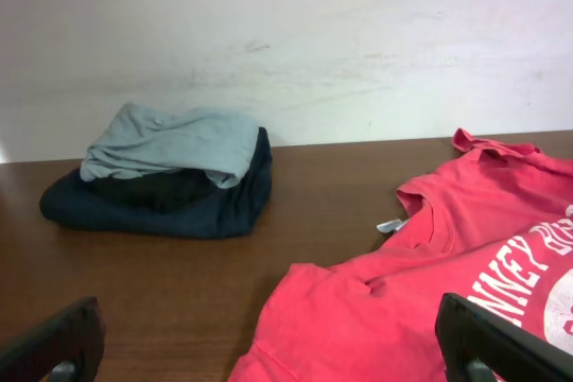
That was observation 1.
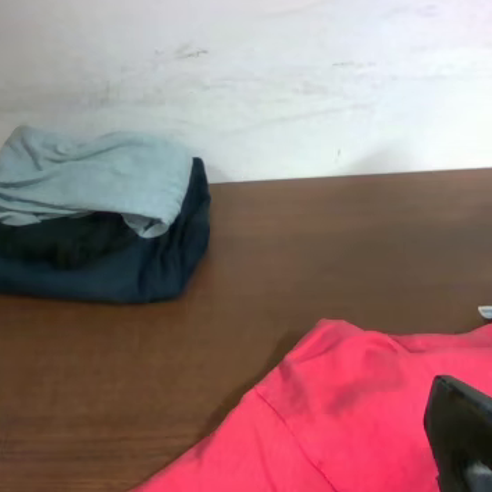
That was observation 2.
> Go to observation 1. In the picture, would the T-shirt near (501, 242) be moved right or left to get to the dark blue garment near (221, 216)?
left
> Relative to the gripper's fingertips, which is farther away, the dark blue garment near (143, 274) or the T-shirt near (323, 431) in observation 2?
dark blue garment
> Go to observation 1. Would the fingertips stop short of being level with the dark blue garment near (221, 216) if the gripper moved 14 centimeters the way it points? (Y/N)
Y
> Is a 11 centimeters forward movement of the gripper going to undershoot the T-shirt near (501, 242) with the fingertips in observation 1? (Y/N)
Y
